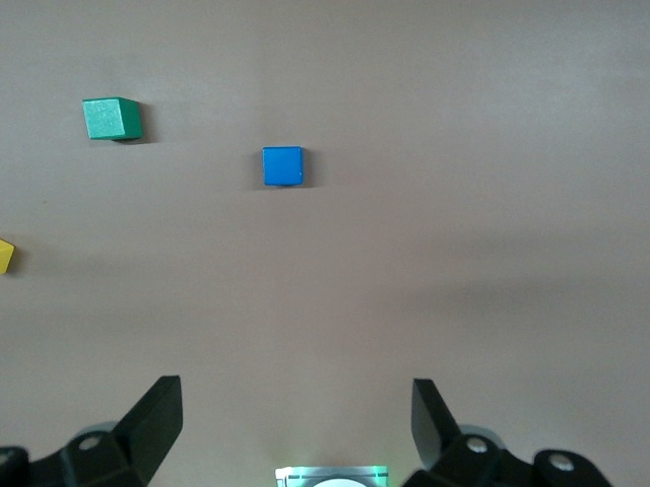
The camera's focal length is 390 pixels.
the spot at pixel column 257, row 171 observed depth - 56 centimetres
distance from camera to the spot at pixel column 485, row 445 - 10 centimetres
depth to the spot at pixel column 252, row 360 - 62 centimetres
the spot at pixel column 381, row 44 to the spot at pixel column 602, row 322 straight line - 53 centimetres
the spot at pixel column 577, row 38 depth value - 52 centimetres
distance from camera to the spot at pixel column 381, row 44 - 52 centimetres
